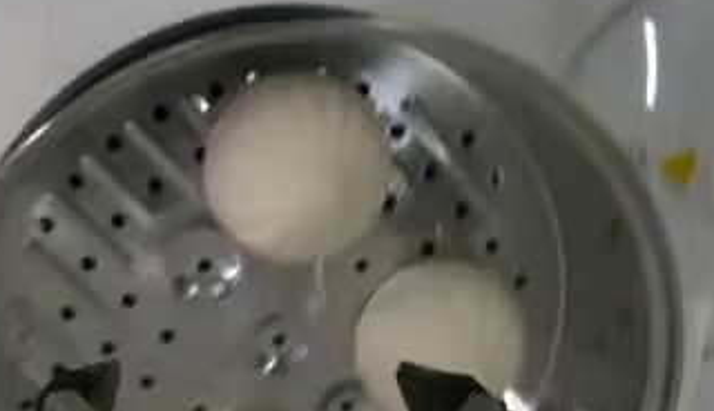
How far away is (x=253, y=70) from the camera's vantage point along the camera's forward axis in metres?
0.301

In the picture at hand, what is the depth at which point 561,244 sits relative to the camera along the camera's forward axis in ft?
1.191

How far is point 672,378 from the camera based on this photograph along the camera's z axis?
1.083 feet

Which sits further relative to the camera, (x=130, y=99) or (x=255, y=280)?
(x=255, y=280)

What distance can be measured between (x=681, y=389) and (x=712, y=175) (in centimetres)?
25.8

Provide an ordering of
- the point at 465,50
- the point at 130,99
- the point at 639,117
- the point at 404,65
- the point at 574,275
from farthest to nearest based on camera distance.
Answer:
the point at 639,117
the point at 574,275
the point at 404,65
the point at 130,99
the point at 465,50

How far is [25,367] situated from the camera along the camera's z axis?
0.309 meters

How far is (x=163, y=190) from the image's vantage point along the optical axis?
30.6 centimetres

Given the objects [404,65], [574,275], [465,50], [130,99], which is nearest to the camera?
[465,50]

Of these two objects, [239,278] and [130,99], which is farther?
[239,278]

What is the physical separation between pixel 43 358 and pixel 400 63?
0.662ft

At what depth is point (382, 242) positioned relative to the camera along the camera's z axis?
344mm

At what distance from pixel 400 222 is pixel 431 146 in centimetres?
3.7

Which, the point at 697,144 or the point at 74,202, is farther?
the point at 697,144

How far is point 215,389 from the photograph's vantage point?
0.340m

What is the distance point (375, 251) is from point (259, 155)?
0.090 m

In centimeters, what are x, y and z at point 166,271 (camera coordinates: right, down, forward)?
(-8.4, 2.9, 31.6)

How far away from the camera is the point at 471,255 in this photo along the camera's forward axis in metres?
0.358

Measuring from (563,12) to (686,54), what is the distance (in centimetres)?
9.6

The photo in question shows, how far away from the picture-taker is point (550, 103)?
0.270 meters

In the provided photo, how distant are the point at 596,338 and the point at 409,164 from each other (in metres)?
0.117

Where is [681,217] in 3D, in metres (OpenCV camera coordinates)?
(0.227, 0.009, 0.574)

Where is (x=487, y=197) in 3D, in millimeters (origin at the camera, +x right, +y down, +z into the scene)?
(57, -4, 352)
